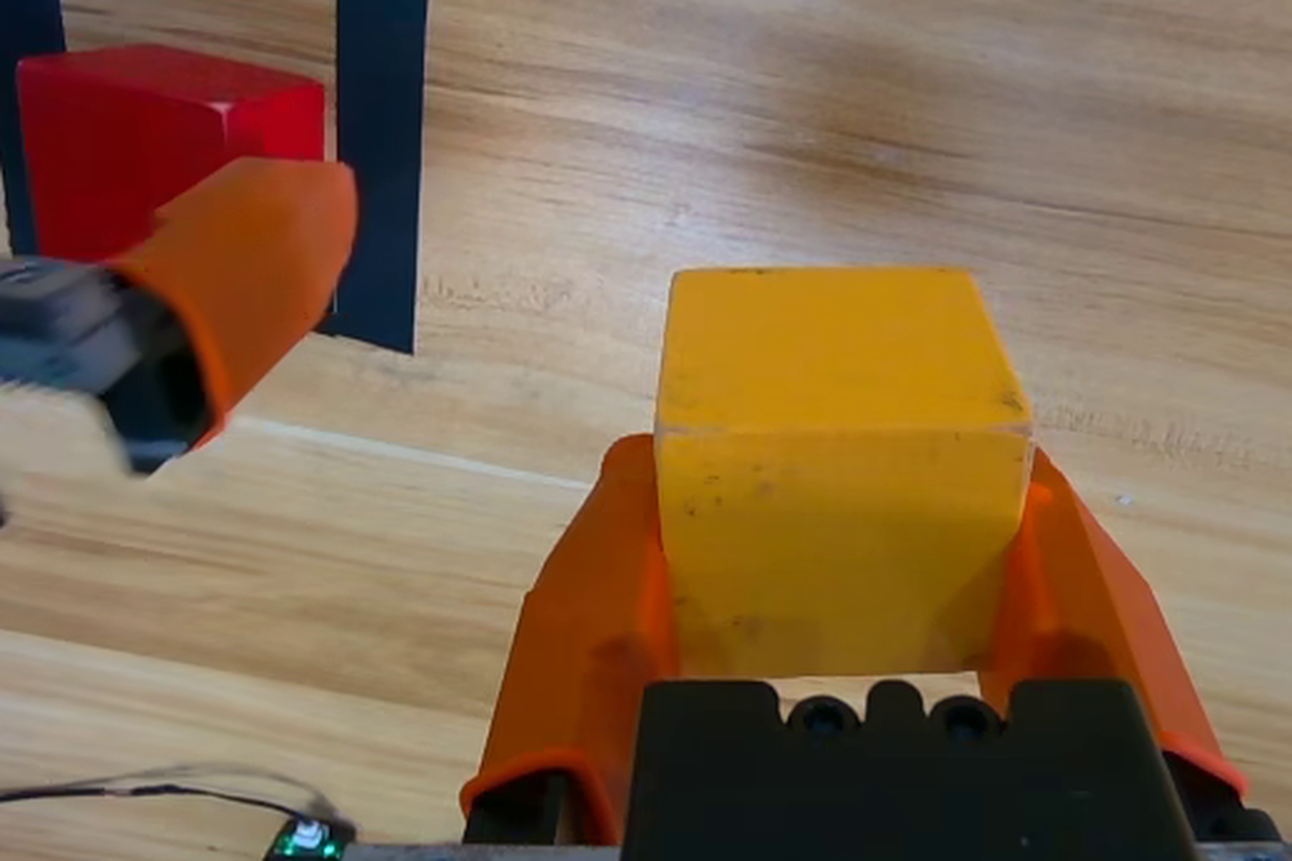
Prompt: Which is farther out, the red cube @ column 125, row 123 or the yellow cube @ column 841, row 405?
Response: red cube

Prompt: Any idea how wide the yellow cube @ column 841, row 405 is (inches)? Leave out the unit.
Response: 1.7

